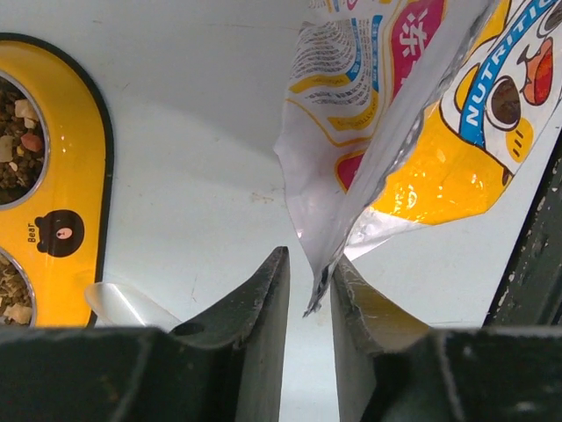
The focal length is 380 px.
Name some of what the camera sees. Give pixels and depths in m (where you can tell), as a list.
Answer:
- translucent plastic scoop (116, 303): 0.439 m
- bag (428, 115)
- yellow feeder (87, 149): 0.396 m

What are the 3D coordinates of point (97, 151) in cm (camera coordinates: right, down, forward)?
(-18.8, -6.1, 40.3)

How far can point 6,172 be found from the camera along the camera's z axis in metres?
0.415

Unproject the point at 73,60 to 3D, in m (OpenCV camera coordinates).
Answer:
(-0.212, -0.155, 0.404)

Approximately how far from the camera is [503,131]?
0.557ft

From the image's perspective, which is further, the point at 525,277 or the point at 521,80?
the point at 525,277

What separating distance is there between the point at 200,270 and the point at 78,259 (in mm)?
129

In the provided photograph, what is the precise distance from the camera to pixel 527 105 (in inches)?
6.91

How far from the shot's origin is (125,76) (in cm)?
39.8

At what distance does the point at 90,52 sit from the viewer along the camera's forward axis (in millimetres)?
400

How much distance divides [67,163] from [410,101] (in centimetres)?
36.7

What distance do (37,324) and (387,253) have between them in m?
0.374

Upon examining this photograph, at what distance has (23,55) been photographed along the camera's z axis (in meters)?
0.387

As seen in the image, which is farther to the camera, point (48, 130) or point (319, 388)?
point (319, 388)

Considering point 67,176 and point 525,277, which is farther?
point 67,176

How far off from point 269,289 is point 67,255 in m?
0.378

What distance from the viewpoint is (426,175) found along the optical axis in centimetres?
15.6

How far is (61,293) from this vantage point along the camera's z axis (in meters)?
0.419
